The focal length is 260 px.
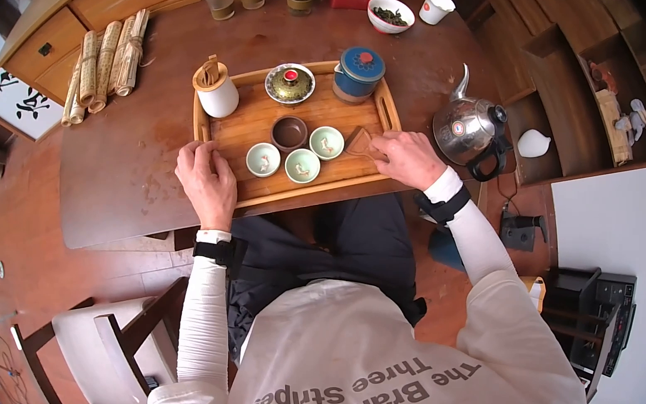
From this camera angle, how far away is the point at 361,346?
0.280 metres

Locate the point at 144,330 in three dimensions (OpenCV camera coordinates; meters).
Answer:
(-0.552, 0.379, 0.570)

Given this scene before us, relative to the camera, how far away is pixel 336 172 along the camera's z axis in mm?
455

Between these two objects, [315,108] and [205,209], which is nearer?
[205,209]

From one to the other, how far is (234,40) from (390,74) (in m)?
0.361

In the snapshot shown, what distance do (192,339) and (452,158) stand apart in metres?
0.575

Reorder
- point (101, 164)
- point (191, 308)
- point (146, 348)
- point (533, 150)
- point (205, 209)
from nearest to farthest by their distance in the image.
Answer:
1. point (191, 308)
2. point (205, 209)
3. point (101, 164)
4. point (146, 348)
5. point (533, 150)

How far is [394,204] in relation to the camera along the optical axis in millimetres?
588

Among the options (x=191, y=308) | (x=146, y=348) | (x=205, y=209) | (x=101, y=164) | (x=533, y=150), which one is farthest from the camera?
(x=533, y=150)

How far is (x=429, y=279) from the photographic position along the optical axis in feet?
3.748

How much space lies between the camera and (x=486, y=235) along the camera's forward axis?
0.334 meters

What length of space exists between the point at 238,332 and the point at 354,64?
57.2cm

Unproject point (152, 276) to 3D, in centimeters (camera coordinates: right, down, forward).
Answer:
(-83.3, 34.5, 100.7)

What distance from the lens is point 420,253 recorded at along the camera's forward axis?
1.142 m

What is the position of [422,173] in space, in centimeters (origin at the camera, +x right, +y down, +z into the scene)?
(14.6, -4.4, 35.7)

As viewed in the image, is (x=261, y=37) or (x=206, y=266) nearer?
(x=206, y=266)

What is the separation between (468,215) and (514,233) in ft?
4.481

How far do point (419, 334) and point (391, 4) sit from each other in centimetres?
141.6

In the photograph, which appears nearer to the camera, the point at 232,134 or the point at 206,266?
the point at 206,266

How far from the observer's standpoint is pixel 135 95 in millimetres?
432

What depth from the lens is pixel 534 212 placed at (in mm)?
1297

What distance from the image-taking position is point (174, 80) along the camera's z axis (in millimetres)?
448

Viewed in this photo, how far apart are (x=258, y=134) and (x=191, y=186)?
158 mm
